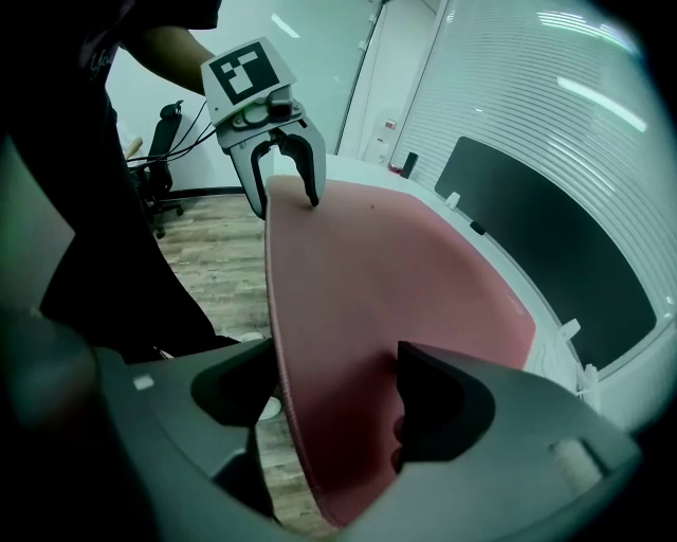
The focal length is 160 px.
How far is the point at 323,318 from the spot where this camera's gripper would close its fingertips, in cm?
1.8

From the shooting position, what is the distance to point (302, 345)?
0.091 meters

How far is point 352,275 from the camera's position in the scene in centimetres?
12.6

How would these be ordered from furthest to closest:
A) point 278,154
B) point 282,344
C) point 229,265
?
point 229,265 > point 278,154 > point 282,344

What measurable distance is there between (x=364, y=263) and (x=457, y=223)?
41.6cm

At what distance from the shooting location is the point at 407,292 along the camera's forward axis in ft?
0.413

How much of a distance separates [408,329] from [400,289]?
0.109ft

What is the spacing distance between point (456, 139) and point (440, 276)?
0.671 m

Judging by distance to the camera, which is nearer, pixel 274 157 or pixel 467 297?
pixel 467 297

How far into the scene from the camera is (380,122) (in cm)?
155.2

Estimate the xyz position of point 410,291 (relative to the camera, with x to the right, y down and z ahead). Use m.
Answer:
(0.061, 0.022, 0.127)

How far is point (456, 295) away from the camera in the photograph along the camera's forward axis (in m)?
0.133

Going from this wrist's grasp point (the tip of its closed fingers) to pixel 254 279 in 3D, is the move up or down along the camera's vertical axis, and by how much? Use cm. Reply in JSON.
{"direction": "down", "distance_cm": 5.2}

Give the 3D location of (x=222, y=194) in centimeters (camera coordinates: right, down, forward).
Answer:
(-146.6, -90.1, 170.4)

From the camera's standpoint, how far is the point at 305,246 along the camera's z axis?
0.134m

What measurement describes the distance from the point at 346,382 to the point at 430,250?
0.157 metres

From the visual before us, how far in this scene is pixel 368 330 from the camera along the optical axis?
0.341 ft

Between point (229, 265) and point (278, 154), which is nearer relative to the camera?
point (278, 154)

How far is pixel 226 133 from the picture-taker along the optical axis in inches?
4.94

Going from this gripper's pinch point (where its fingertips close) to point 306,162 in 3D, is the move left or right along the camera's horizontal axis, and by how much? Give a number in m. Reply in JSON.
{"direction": "left", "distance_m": 0.033}

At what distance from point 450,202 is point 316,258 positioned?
0.585 metres

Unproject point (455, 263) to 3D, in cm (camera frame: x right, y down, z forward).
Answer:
(13.7, -0.2, 16.3)

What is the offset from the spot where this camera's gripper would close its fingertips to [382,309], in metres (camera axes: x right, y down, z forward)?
(0.040, -0.020, 0.007)

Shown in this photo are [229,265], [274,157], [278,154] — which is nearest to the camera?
[274,157]

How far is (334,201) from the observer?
0.635 feet

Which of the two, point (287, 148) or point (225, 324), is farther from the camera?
point (225, 324)

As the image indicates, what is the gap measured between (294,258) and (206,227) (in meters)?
1.698
